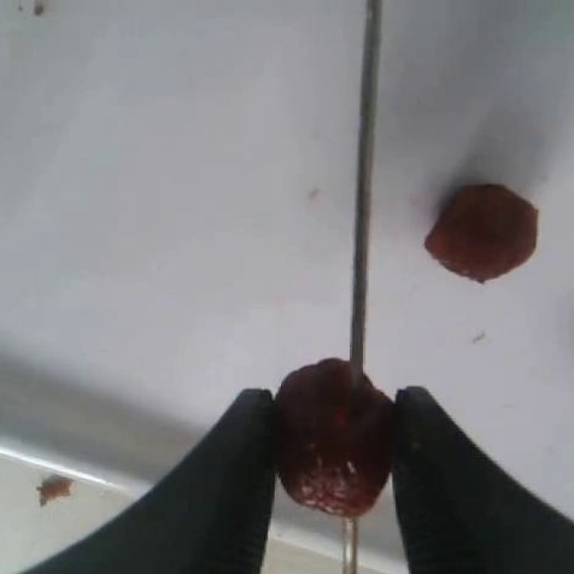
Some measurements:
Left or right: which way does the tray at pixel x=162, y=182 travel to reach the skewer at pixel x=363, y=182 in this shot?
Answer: right
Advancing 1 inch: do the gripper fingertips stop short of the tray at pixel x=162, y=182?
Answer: yes
